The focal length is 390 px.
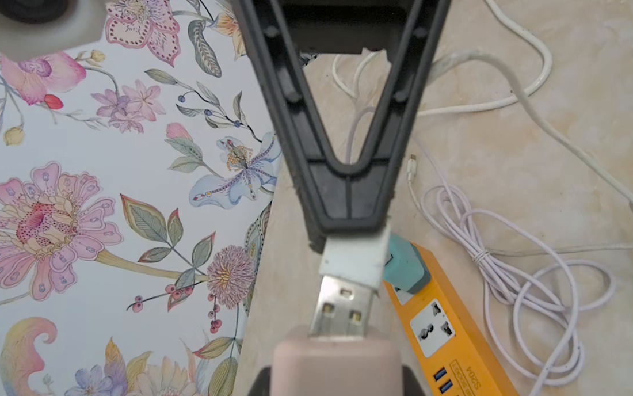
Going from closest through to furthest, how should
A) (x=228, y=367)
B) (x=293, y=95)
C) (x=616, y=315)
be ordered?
(x=293, y=95) < (x=616, y=315) < (x=228, y=367)

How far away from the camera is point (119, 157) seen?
0.57 m

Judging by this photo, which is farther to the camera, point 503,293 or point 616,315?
point 503,293

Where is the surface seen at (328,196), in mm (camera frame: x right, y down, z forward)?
(3, -1, 85)

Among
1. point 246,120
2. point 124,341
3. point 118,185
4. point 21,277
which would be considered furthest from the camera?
point 246,120

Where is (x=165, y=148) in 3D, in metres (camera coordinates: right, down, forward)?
(-0.234, -0.075, 0.617)

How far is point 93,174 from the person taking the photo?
0.54 m

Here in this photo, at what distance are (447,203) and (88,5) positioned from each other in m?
0.35

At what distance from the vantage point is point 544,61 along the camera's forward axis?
36.9cm

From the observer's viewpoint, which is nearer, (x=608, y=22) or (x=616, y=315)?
(x=616, y=315)

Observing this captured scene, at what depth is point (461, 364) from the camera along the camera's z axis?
301 millimetres

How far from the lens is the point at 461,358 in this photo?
30.2 cm

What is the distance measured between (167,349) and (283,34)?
556mm

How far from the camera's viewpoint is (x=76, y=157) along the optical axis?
1.754 ft

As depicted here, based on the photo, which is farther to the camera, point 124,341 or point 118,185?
point 118,185

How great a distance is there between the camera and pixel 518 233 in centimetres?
33.1

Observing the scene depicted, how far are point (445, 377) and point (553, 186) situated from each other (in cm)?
17.4

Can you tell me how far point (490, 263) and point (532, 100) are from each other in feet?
0.52

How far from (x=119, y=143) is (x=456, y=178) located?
46.8 cm

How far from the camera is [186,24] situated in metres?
0.69

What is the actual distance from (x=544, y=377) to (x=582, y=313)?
0.05m

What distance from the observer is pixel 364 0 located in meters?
0.10

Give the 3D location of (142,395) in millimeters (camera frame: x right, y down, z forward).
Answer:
(-219, 233, 524)
